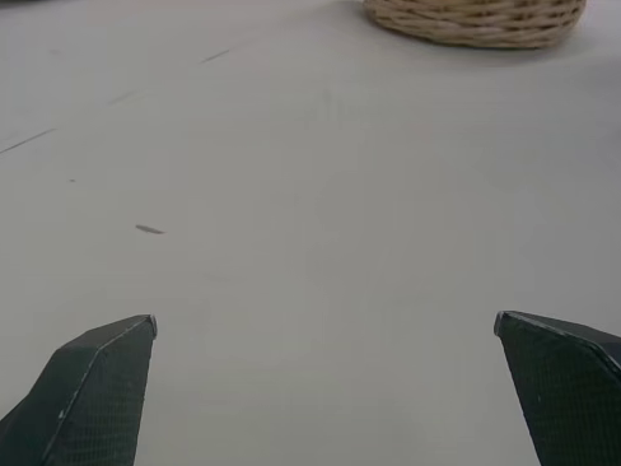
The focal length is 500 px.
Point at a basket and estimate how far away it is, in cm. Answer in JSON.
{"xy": [477, 13], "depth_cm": 38.8}
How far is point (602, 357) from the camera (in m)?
0.071
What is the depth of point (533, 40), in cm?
39.1
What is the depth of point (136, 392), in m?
0.089
